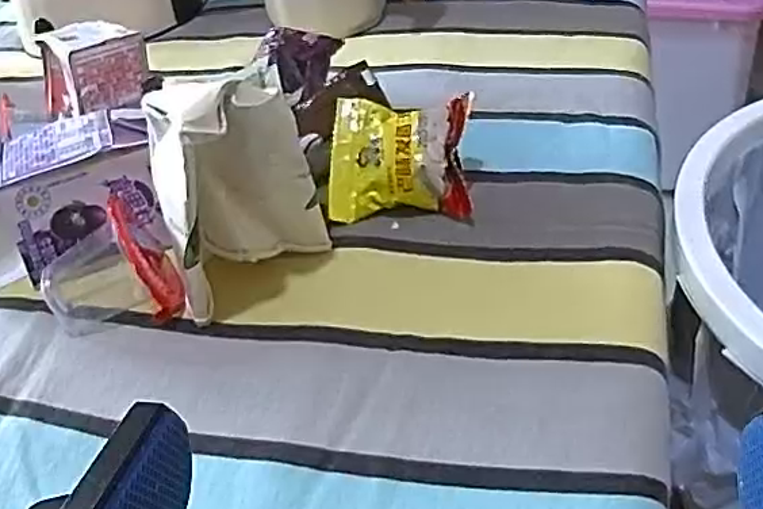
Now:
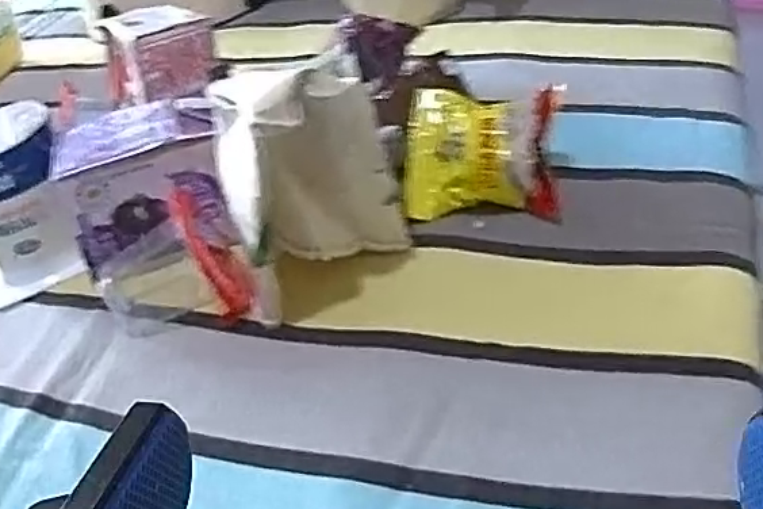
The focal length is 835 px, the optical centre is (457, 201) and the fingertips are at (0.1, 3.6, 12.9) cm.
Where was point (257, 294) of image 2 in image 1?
[188, 294]
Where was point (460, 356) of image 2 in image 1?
[379, 348]
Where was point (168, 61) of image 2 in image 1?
[102, 75]
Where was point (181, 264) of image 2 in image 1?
[117, 267]
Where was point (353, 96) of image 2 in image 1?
[276, 106]
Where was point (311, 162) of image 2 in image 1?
[235, 169]
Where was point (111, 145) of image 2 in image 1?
[49, 155]
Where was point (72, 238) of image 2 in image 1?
[13, 244]
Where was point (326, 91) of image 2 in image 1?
[250, 101]
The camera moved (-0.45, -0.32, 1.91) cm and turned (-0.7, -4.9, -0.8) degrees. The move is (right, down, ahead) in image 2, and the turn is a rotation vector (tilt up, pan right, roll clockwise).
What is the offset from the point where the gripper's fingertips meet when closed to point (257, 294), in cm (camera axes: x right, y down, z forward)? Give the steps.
Match in image 1: (188, 294)
Lens distortion: too large to triangulate
Depth ≈ 26.8 cm
Right of the camera ≈ -6.6 cm
Down from the camera ≈ 3.1 cm
Offset = (right, down, depth) − fingertips = (-6.6, 3.1, 26.8) − (0.1, 3.6, 12.9) = (-6.7, -0.5, 13.9) cm
Between the fingers? no
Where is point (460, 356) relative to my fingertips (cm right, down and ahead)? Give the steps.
Match in image 1: (379, 348)
Lens distortion: small
Corrected for the turn = (379, 348) rotated by (0.7, 4.9, 0.8) degrees = (449, 336)
Disparity in y = 336 − 356 = -20 px
Pixels from centre = 336 − 201 = 135 px
Depth = (focal length × move down − pixels from centre × move ahead) / disparity = (835 × (-0.32) − 135 × 1.91) / (-20) = (-267.2 − 257.85) / (-20) = -525.05 / (-20) = 26.3 cm
Right of the camera = (x − centre x) × depth / focal length = (460 − 457) × 26.3 / 835 = 0.1 cm
Down from the camera = (y − centre y) × depth / focal length = (356 − 201) × 26.3 / 835 = 4.9 cm
Offset = (right, down, depth) − fingertips = (0.1, 4.9, 26.3) − (0.1, 3.6, 12.9) = (0.0, 1.3, 13.4) cm
Between the fingers? no
